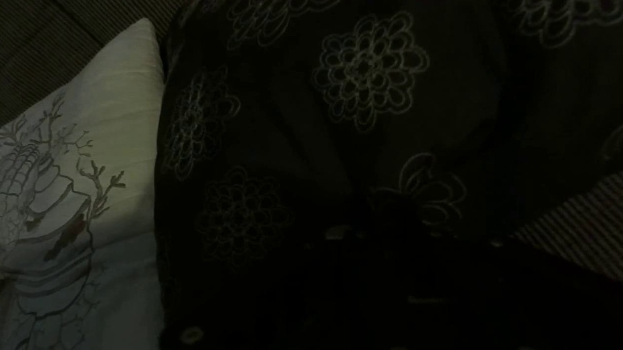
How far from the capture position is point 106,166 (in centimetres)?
34.0

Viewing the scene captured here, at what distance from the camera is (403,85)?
5.40 inches

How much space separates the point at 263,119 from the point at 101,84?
0.306m

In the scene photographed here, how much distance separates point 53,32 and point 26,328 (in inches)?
13.94

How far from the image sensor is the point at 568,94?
0.364 feet

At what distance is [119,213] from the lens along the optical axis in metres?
0.315

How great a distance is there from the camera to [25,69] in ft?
1.552

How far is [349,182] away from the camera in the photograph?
143 millimetres

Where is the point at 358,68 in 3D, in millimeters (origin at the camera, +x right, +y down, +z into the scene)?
(20, -45, 155)

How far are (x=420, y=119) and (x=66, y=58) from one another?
0.514 metres

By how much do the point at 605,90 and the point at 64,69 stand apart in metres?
0.566

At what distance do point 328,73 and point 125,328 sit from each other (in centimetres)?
24.6

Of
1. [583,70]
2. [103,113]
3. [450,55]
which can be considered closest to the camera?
[583,70]

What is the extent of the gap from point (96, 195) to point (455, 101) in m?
0.320

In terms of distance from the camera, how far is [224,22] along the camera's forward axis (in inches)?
9.46

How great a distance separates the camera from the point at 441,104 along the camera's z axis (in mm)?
128

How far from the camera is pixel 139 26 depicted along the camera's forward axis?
0.434 meters

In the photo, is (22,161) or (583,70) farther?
(22,161)

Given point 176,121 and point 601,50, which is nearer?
point 601,50

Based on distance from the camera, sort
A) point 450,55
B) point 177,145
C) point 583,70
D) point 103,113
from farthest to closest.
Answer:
point 103,113 > point 177,145 > point 450,55 > point 583,70

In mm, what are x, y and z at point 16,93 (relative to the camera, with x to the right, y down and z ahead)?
(-390, -108, 484)

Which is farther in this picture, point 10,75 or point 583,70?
point 10,75

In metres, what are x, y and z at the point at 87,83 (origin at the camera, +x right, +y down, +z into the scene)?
(-0.247, -0.101, 0.405)
